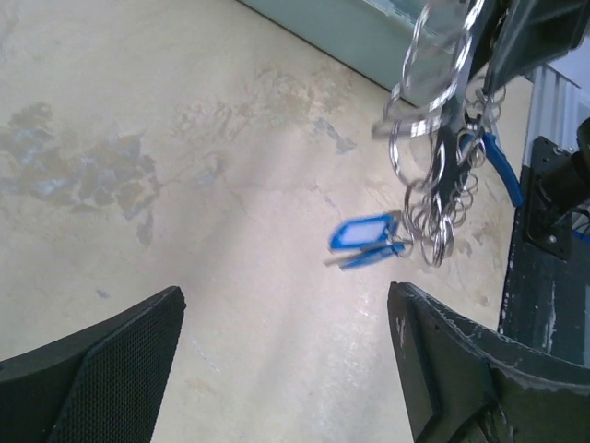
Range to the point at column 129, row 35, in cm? 44.7 centimetres
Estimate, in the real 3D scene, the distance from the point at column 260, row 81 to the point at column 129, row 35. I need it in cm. 15.1 centimetres
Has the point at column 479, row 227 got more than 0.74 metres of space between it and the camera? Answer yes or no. No
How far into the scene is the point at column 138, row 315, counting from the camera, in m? 0.109 metres
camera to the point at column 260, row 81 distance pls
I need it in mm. 476 millimetres
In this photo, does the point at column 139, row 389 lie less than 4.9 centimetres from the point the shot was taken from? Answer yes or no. No
